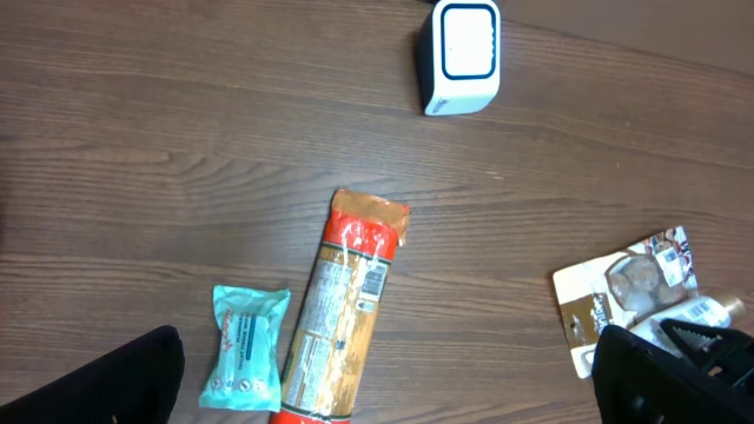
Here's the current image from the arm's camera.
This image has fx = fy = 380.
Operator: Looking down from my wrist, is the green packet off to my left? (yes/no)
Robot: Yes.
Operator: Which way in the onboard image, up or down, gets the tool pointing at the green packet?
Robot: Down, in the image.
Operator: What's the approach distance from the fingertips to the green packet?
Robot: It's 20.8 centimetres.
